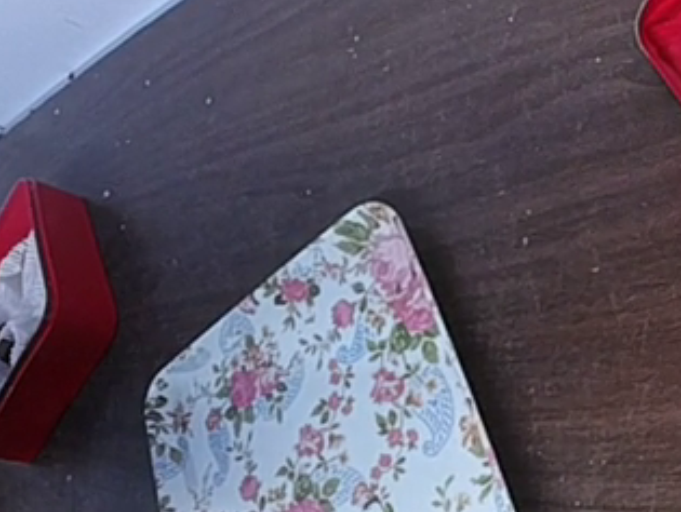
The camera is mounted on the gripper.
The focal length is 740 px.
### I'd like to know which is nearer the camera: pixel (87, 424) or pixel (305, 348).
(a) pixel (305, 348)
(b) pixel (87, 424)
(a) pixel (305, 348)

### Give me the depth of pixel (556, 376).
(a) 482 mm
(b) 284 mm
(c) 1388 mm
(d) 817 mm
(b) 284 mm

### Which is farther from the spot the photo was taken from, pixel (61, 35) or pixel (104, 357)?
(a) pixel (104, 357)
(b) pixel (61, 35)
(b) pixel (61, 35)

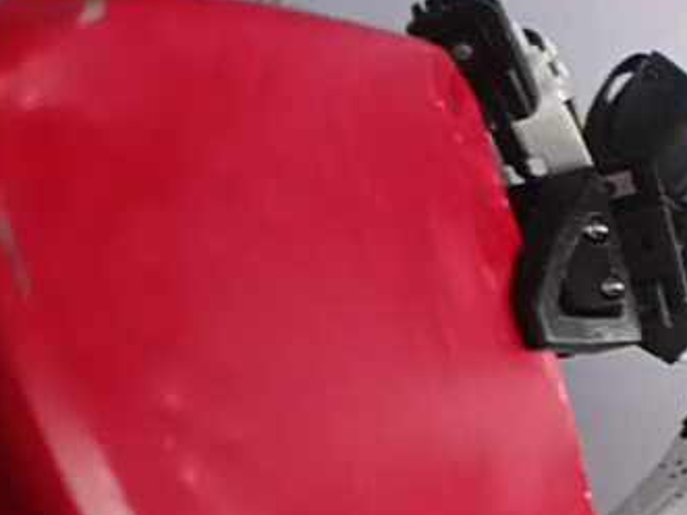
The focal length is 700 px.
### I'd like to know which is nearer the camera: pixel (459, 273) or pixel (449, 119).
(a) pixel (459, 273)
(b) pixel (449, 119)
(a) pixel (459, 273)

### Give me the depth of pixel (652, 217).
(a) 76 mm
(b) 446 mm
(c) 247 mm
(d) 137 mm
(c) 247 mm

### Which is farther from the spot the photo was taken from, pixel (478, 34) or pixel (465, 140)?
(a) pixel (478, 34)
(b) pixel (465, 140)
(a) pixel (478, 34)

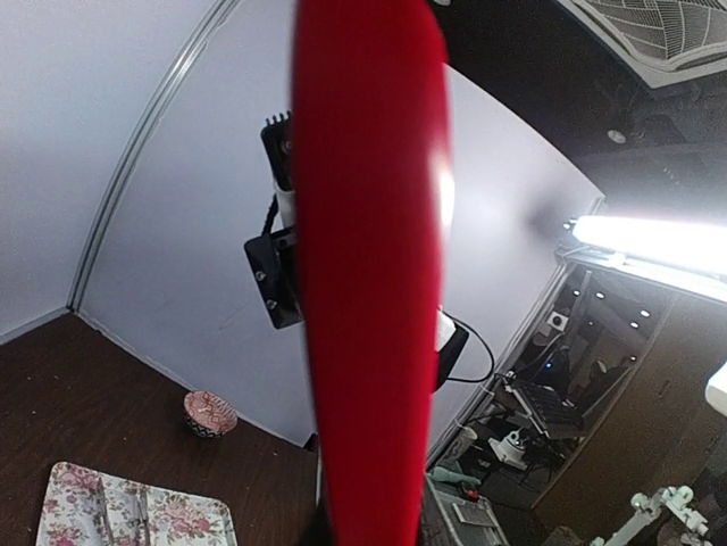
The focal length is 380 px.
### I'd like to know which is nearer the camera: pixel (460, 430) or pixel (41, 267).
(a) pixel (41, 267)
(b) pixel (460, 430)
(a) pixel (41, 267)

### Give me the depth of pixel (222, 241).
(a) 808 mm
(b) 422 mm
(a) 808 mm

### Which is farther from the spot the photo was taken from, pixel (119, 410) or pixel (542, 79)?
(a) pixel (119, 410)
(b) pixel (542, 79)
(b) pixel (542, 79)

